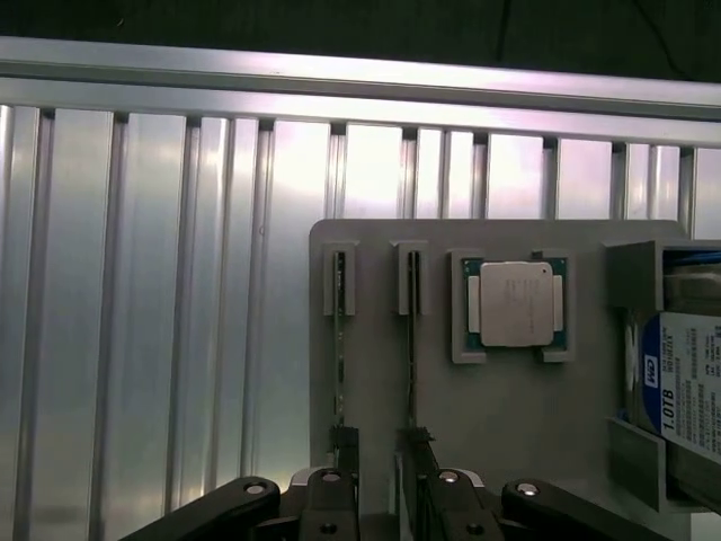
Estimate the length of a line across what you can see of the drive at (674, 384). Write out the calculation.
True size: about 9.9 cm
Edge pixels: (674, 264), (674, 482)
Size in the image = 482 - 264 = 218 px
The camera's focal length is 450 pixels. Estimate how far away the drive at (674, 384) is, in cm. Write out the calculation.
Distance from the camera = focal length * true size / size in the image = 450 * 9.9 / 218 = 20.4 cm
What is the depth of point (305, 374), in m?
0.24
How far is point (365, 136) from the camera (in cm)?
24.6
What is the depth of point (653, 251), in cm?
20.3
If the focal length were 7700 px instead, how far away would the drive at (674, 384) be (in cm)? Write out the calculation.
Distance from the camera = focal length * true size / size in the image = 7700 * 9.9 / 218 = 349.7 cm
